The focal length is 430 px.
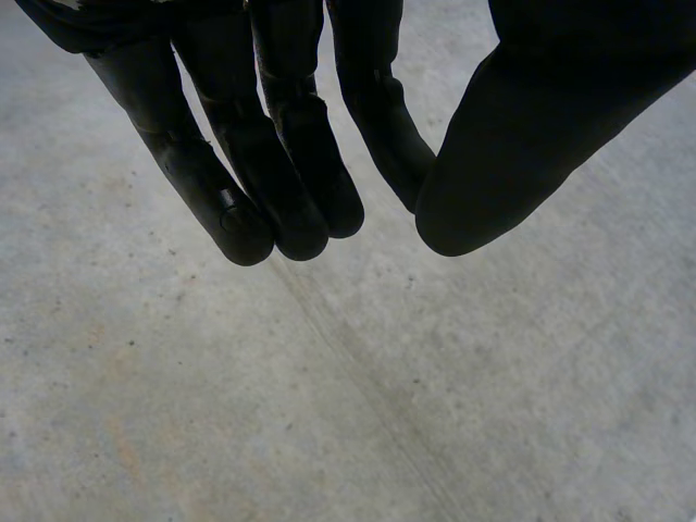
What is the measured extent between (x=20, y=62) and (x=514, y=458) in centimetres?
122.9

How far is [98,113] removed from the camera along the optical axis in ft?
2.829

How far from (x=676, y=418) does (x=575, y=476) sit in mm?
230

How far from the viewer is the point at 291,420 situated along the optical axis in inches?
26.17

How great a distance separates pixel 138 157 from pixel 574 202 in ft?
2.954

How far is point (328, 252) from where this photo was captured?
2.601ft

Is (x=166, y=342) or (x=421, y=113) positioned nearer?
(x=166, y=342)

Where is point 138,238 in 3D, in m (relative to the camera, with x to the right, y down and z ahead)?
(-0.377, -0.047, 0.762)

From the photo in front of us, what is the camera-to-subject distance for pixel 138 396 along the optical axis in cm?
65.7

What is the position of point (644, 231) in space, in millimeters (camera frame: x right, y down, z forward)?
(626, -71, 897)

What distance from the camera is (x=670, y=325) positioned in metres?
0.813

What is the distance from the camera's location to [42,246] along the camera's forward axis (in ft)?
2.425

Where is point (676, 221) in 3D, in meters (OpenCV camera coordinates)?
(0.712, -0.094, 0.918)

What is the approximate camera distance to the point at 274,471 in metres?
0.632

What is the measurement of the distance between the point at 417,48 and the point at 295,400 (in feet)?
2.846

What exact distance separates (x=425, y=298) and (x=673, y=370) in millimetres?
476

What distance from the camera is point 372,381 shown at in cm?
70.5

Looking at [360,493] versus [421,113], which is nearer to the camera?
[360,493]

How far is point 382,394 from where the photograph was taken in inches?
27.46

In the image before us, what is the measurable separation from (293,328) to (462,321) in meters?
0.302

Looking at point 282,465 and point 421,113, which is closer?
point 282,465
